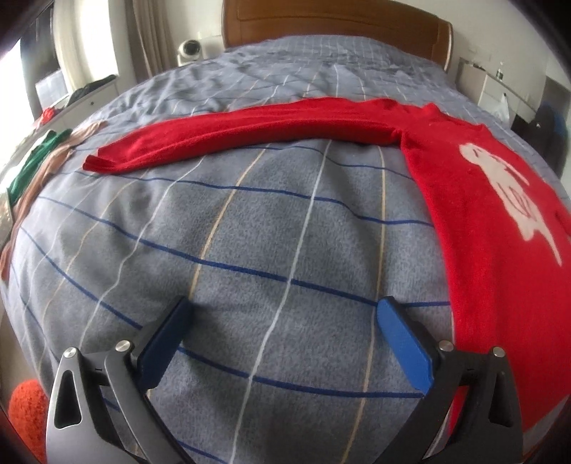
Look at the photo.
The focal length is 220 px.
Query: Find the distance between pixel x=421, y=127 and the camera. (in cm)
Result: about 21.8 cm
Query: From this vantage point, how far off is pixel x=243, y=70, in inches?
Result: about 18.0 in
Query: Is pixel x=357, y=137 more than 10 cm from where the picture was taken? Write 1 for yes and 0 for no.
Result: 1
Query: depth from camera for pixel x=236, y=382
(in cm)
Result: about 7.4 cm
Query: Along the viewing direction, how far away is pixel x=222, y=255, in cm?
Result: about 10.9 cm
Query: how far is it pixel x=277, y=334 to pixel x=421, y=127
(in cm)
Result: about 28.7 cm
